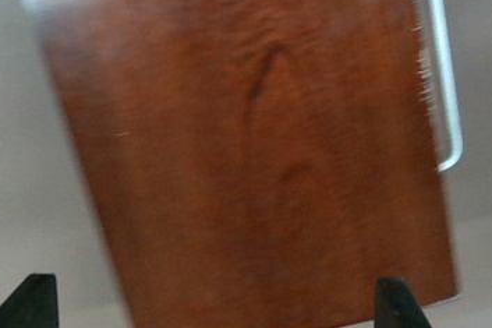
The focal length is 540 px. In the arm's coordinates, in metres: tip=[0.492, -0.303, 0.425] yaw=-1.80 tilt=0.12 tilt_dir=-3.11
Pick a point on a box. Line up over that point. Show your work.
Box: pixel (246, 94)
Going straight down, the gripper lands at: (225, 124)
Offset right in the image ≈ 0.015 m
Offset up in the image ≈ 0.022 m
Image right, in the arm's axes = (cos(yaw), sin(yaw)) = (cos(-1.80), sin(-1.80)) = (-0.227, -0.974)
Image up, in the arm's axes = (-sin(yaw), cos(yaw)) = (0.974, -0.227)
Move = offset right × image right + offset up × image up = 0.015 × (-0.227, -0.974) + 0.022 × (0.974, -0.227) = (0.018, -0.020) m
New position = tip + move = (0.492, -0.303) + (0.018, -0.020) = (0.510, -0.323) m
Distance to move = √(0.018² + (-0.020)²) = 0.027 m
Lined up before the move (within 0.02 m)? 0.027 ≥ 0.02, so no
